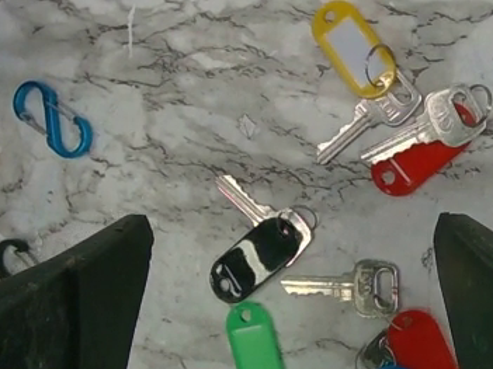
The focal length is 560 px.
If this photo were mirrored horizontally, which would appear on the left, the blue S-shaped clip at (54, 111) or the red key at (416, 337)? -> the red key
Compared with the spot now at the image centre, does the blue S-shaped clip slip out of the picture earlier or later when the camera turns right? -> earlier
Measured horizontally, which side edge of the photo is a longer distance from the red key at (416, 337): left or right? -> left
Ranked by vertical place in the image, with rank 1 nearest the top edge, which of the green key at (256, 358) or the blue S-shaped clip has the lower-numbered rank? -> the blue S-shaped clip
